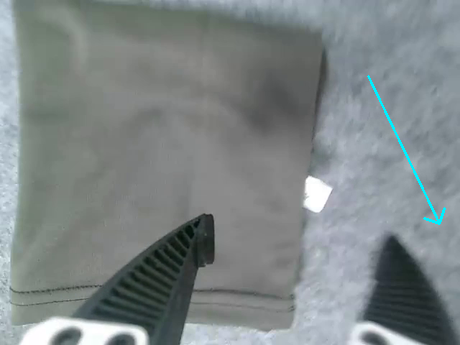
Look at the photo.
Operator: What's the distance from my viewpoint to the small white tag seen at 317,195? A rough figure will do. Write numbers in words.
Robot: Nineteen centimetres
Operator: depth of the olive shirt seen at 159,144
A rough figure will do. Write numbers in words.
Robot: Nineteen centimetres
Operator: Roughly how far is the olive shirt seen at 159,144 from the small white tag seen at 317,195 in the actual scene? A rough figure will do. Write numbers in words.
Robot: Ten centimetres
